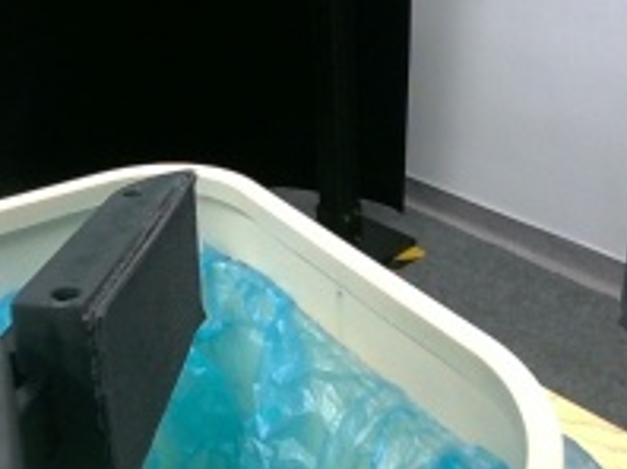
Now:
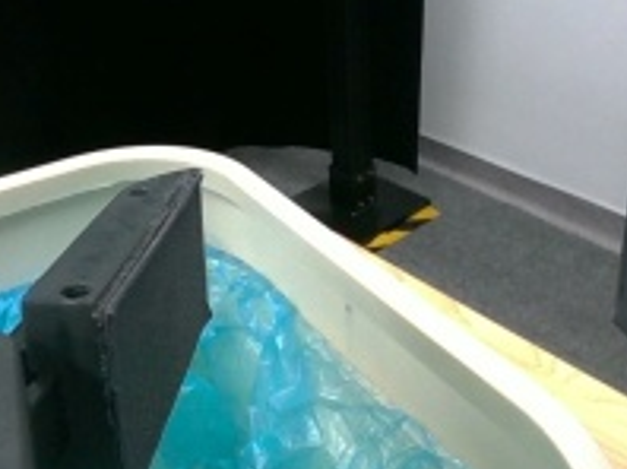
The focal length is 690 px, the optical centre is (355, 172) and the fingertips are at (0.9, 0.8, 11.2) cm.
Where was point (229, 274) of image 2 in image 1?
[236, 274]
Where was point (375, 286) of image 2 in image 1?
[365, 271]
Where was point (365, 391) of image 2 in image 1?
[354, 363]
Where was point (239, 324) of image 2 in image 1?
[243, 318]
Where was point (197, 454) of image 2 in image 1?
[205, 436]
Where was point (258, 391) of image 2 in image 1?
[261, 370]
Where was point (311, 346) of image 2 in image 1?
[307, 330]
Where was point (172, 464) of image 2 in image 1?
[181, 443]
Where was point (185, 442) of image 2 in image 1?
[194, 423]
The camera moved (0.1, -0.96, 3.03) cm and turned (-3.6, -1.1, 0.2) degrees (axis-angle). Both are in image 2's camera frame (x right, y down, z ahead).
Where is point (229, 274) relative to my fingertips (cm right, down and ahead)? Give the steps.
Match in image 1: (236, 274)
Lens distortion: small
With the camera's turn undone = (236, 274) rotated by (3.6, 1.1, -0.2) degrees = (251, 230)
Parallax in y = 230 - 274 = -44 px
Pixels from centre = 230 - 172 = 58 px
Depth = (focal length · move down - pixels from centre · move ahead) / parallax = (690 · (-0.96) - 58 · 3.03) / (-44) = (-662.4 - 175.74) / (-44) = -838.14 / (-44) = 19.0 cm
Right of the camera = (x - centre x) · depth / focal length = (229 - 355) · 19.0 / 690 = -3.5 cm
Down from the camera = (y - centre y) · depth / focal length = (274 - 172) · 19.0 / 690 = 2.8 cm
Offset = (right, down, depth) - fingertips = (-3.5, 2.8, 19.0) - (0.9, 0.8, 11.2) = (-4.4, 2.0, 7.8) cm
Would closing now pinch that exact spot? no
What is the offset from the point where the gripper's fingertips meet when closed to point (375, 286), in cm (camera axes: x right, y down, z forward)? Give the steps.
Match in image 1: (365, 271)
Lens distortion: small
With the camera's turn undone = (365, 271) rotated by (3.6, 1.1, -0.2) degrees = (378, 227)
Parallax in y = 227 - 286 = -59 px
Pixels from centre = 227 - 172 = 55 px
Depth = (focal length · move down - pixels from centre · move ahead) / parallax = (690 · (-0.96) - 55 · 3.03) / (-59) = (-662.4 - 166.65) / (-59) = -829.05 / (-59) = 14.1 cm
Right of the camera = (x - centre x) · depth / focal length = (375 - 355) · 14.1 / 690 = 0.4 cm
Down from the camera = (y - centre y) · depth / focal length = (286 - 172) · 14.1 / 690 = 2.3 cm
Offset = (right, down, depth) - fingertips = (0.4, 2.3, 14.1) - (0.9, 0.8, 11.2) = (-0.5, 1.5, 2.9) cm
Would closing now pinch that exact spot? no
